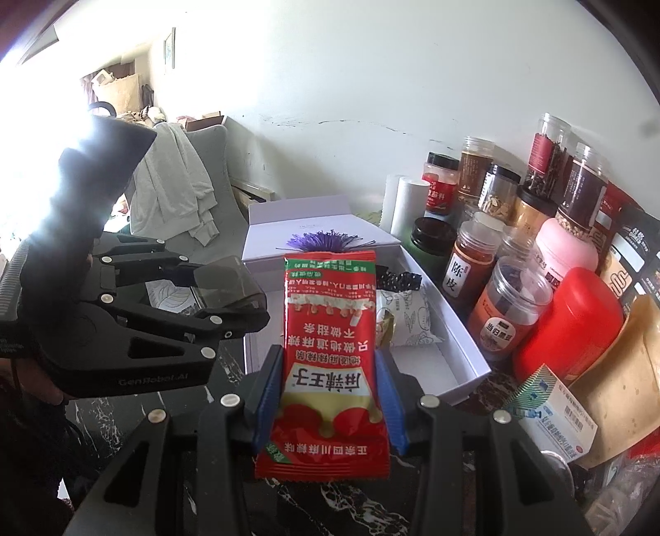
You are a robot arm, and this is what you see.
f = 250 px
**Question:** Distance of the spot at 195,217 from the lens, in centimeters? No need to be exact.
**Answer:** About 79 cm from the camera.

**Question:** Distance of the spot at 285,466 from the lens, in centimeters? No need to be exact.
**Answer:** About 9 cm from the camera.

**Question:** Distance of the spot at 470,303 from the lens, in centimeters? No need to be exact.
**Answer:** About 33 cm from the camera.

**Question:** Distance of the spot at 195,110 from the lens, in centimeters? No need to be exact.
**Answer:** About 105 cm from the camera.

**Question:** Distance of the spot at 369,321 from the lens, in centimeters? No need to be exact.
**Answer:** About 13 cm from the camera.

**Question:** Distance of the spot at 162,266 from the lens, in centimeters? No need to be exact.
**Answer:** About 15 cm from the camera.

